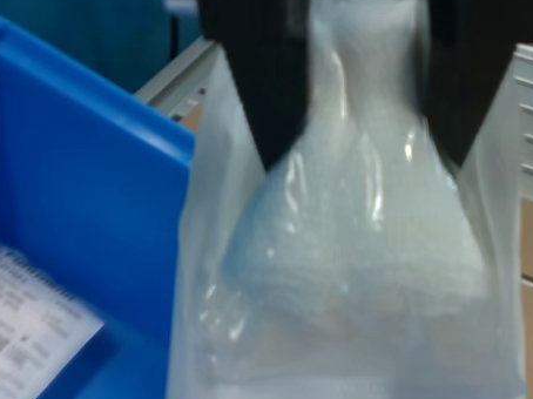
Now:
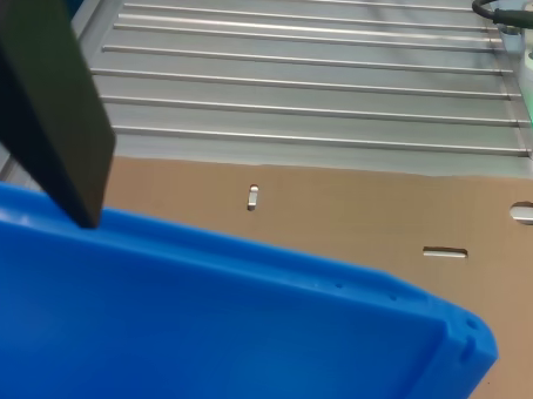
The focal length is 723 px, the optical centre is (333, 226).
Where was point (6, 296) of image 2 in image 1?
[95, 186]
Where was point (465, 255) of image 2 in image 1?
out of view
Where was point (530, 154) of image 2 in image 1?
out of view
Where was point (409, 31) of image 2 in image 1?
out of view
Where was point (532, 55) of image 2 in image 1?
out of view
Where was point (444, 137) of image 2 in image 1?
out of view
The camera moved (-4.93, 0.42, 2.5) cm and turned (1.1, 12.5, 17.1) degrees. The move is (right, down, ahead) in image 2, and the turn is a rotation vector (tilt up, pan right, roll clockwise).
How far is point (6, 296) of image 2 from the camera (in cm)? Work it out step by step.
Match in image 1: (95, 186)
Lens distortion: small
Without the rotation = (95, 186) rotated by (-1.1, -12.5, -17.1) degrees = (-94, 301)
Shift in x = -94 − 6 = -100 px
Pixels from centre = -94 − 333 = -427 px
Depth = (focal length × move right − pixels from centre × move ahead) / shift = (723 × (-4.93) − (-427) × 2.5) / (-100) = (-3564.39 − (-1067.5)) / (-100) = -2496.89 / (-100) = 25.0 cm
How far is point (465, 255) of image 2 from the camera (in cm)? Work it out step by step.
Match in image 1: out of view, so can't triangulate
Estimated depth ≈ 45.2 cm
